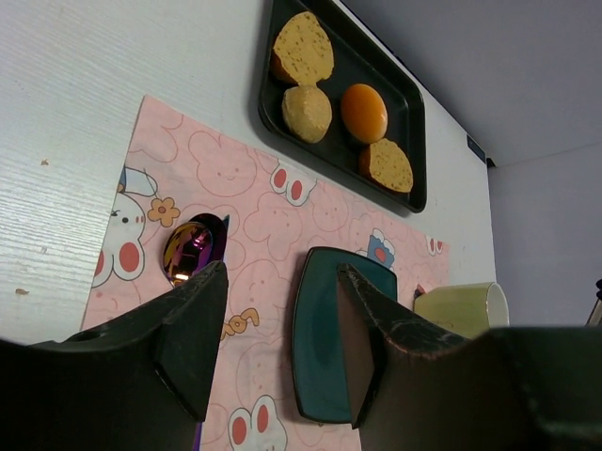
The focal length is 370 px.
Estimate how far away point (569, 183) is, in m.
0.82
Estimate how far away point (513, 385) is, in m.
0.03
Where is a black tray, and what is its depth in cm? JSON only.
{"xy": [360, 61], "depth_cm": 56.4}
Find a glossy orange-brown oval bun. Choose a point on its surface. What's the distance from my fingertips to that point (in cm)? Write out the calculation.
Where the fingertips would meet: at (280, 270), depth ≈ 14.9 cm
Glossy orange-brown oval bun: at (362, 105), depth ≈ 48.1 cm
Forward = object depth − fingertip depth = 48.1 − 14.9 = 33.2 cm
Right of the fingertips ≈ 9.5 cm
Down from the fingertips ≈ -17.8 cm
Total distance = √(forward² + right² + down²) = √(33.2² + 9.5² + (-17.8)²) = 38.9 cm
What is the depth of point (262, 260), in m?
0.37
